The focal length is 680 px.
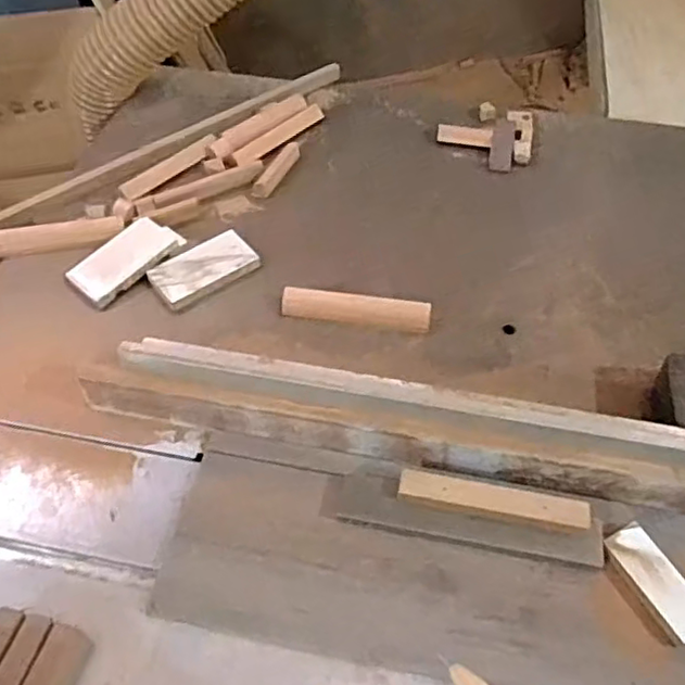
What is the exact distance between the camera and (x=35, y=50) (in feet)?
5.449

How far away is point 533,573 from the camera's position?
2.059ft

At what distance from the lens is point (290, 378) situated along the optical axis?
26.03 inches

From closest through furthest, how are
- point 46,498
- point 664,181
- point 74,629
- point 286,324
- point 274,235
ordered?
point 74,629, point 46,498, point 286,324, point 274,235, point 664,181

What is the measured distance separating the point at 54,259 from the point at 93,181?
14.0cm

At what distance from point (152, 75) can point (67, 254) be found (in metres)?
0.442

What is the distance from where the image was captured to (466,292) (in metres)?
0.853

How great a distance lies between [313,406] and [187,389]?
0.129 meters

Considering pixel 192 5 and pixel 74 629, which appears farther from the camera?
pixel 192 5

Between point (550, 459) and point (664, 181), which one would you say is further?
point (664, 181)

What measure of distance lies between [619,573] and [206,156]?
0.754 meters

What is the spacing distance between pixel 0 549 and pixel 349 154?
2.245 feet

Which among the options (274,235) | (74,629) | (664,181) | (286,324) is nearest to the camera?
(74,629)

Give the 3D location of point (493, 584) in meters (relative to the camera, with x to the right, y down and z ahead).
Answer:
(0.136, 0.217, 0.624)

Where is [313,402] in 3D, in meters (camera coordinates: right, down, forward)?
(-0.028, 0.057, 0.665)

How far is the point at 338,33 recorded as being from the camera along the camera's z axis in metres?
2.536

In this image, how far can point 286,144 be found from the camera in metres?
1.018

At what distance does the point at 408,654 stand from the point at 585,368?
37.9 cm

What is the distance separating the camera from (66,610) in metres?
0.626

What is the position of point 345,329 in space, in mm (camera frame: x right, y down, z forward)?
(4, -16, 821)

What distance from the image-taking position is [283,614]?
0.607 meters

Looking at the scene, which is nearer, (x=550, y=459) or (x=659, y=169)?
(x=550, y=459)

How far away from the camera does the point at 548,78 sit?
2.599 metres
